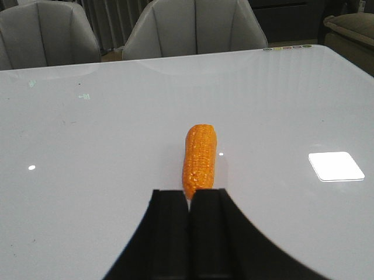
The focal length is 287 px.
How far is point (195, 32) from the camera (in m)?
0.991
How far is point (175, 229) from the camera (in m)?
0.088
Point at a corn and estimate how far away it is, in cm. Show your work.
Position in the image: (198, 158)
Opposite edges: (183, 161), (215, 164)
Span in the image = sqrt((215 - 183)^2 + (164 - 161)^2) = 32 px
Physical span: about 4.0 cm
Depth = focal length * physical span / span in the image = 287 * 4.0 / 32 = 35.9 cm
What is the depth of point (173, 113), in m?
0.551
